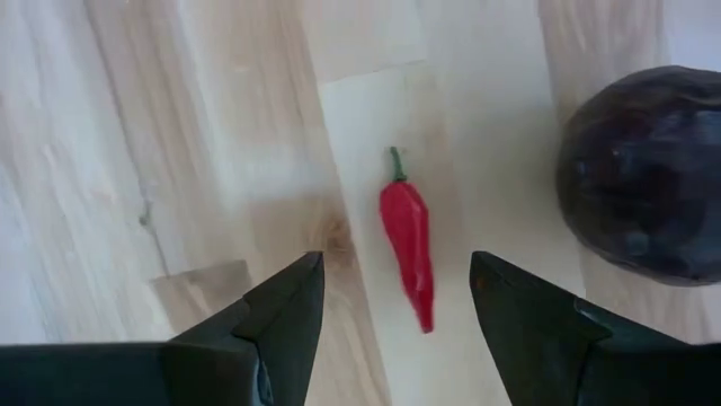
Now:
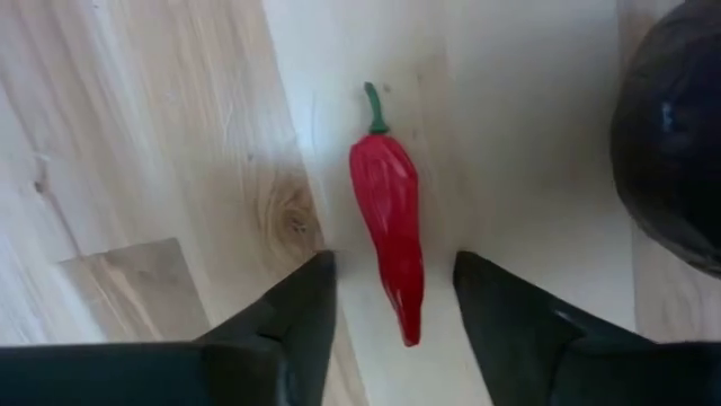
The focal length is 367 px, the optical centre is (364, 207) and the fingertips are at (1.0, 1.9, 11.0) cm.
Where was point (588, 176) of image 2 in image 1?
[544, 208]
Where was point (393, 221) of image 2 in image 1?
[411, 243]
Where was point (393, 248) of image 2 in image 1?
[411, 262]
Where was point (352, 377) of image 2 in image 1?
[374, 362]
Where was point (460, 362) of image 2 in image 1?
[465, 347]
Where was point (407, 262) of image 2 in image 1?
[421, 271]
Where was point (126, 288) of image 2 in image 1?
[201, 299]
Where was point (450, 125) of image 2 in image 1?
[448, 174]
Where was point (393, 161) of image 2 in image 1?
[411, 201]
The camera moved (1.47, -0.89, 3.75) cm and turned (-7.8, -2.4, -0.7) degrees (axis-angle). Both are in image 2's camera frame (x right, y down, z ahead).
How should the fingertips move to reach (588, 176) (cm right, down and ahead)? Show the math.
In image 1: (544, 208)
Lens distortion: small, but the shift is too small to rely on once the turn is undone
Depth by eye ~ 9.6 cm
Right of the camera = (x - centre x) * depth / focal length = (588 - 364) * 9.6 / 367 = 5.9 cm
Down from the camera = (y - centre y) * depth / focal length = (176 - 207) * 9.6 / 367 = -0.8 cm
Offset = (right, down, depth) - fingertips = (5.9, -0.8, 9.6) - (1.0, 1.9, 11.0) = (4.9, -2.7, -1.4) cm
Between the fingers? no
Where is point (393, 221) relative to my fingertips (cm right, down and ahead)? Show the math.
In image 1: (411, 243)
Lens distortion: small
Without the rotation = (411, 243) rotated by (7.8, 2.4, 0.7) degrees = (426, 194)
Parallax in x = 426 - 393 = 33 px
Pixels from centre = 426 - 364 = 62 px
Depth = (focal length * move right - pixels from centre * move ahead) / parallax = (367 * 1.47 - 62 * 3.75) / 33 = (539.49 - 232.5) / 33 = 306.99 / 33 = 9.3 cm
Right of the camera = (x - centre x) * depth / focal length = (393 - 364) * 9.3 / 367 = 0.7 cm
Down from the camera = (y - centre y) * depth / focal length = (221 - 207) * 9.3 / 367 = 0.4 cm
Offset = (right, down, depth) - fingertips = (0.7, 0.4, 9.3) - (1.0, 1.9, 11.0) = (-0.3, -1.5, -1.7) cm
Between the fingers? no
